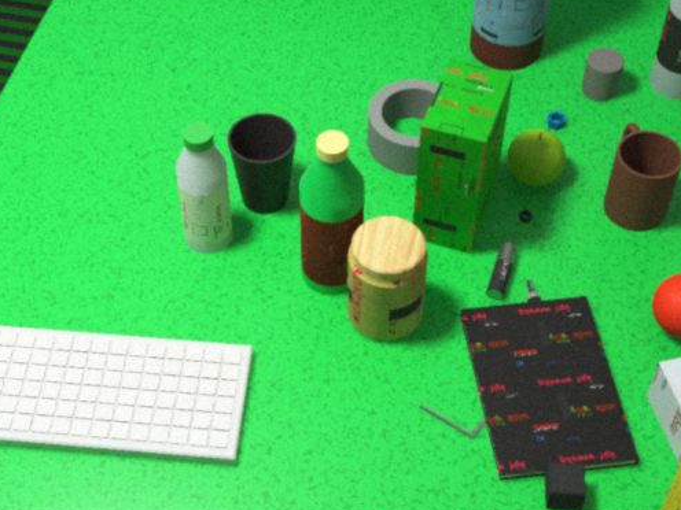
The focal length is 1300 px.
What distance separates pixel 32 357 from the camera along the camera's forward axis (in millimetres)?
1287

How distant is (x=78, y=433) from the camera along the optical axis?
123.0 cm

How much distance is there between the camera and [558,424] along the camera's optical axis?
4.107 feet

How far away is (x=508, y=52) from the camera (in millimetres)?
1547

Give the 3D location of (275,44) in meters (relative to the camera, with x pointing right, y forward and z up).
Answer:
(-0.080, 1.595, 0.259)

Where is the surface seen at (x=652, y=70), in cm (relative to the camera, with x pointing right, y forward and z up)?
(36.8, 154.6, 21.8)

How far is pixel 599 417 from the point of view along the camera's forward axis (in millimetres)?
1257

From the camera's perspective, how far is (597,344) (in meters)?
1.310

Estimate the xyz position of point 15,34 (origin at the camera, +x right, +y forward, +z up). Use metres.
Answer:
(-0.683, 2.713, 0.464)

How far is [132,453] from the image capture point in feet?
4.032

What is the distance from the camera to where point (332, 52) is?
1587 mm

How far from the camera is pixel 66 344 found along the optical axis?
4.244 feet
